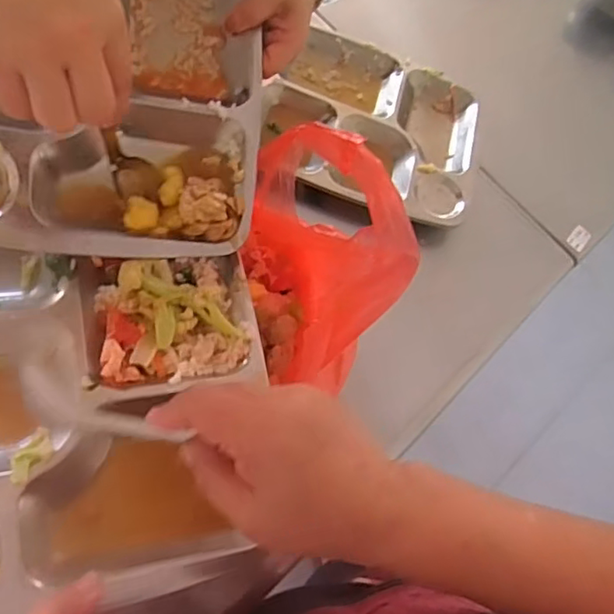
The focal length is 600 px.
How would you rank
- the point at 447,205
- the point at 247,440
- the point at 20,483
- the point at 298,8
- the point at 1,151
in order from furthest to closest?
the point at 447,205
the point at 298,8
the point at 1,151
the point at 20,483
the point at 247,440

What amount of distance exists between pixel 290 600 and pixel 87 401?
26.9cm

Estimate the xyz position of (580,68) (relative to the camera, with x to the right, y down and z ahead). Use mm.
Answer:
(535, -470, 1188)

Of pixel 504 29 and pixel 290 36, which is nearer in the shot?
pixel 290 36

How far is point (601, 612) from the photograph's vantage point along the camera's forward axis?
26.8 centimetres

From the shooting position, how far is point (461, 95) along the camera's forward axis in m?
0.842

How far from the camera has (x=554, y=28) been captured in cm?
116.5

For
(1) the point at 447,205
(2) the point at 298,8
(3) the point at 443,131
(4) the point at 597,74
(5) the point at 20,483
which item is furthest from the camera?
(4) the point at 597,74

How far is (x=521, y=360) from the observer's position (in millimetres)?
2135

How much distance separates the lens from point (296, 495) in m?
0.278

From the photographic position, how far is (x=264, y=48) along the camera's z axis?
1.597 ft

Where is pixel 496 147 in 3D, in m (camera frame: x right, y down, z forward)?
(0.411, -0.350, 1.315)

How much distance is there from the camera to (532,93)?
4.085 ft

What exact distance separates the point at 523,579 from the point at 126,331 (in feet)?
0.917

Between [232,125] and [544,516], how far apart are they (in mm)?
345

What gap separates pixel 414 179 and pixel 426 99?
164mm

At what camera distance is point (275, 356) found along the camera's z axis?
50.4 cm

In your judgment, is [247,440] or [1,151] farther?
[1,151]

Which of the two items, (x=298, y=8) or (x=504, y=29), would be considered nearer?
(x=298, y=8)

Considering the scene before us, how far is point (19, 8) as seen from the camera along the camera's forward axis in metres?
0.252

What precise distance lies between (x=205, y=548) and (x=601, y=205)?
119.6 cm

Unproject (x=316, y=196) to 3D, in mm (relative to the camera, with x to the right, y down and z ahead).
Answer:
(10, -141, 751)

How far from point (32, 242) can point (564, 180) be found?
1189 mm
